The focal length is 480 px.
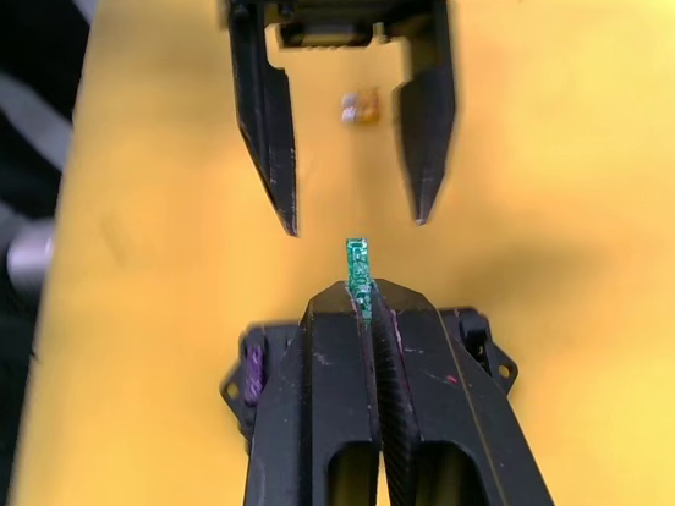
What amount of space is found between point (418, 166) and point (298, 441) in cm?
11.9

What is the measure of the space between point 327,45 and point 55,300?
168 mm

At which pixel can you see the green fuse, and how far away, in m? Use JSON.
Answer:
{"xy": [358, 268], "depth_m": 0.103}

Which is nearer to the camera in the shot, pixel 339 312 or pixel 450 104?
pixel 339 312

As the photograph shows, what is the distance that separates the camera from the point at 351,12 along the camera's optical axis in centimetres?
16.4

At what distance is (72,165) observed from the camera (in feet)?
0.81

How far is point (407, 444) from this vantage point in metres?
0.06

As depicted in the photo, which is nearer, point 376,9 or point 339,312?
point 339,312

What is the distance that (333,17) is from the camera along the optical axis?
6.58 inches

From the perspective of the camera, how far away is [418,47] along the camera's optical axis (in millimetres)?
167

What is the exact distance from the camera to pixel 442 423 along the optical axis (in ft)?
0.20

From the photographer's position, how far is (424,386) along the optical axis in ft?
0.21

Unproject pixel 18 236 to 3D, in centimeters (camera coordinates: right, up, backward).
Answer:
(-25.0, 1.3, -36.0)

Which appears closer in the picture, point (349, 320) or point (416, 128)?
point (349, 320)

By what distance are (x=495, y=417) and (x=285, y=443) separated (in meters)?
0.03

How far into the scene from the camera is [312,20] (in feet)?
0.55

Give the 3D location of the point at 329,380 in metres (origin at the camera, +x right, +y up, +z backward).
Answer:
(-0.001, -0.017, -0.065)
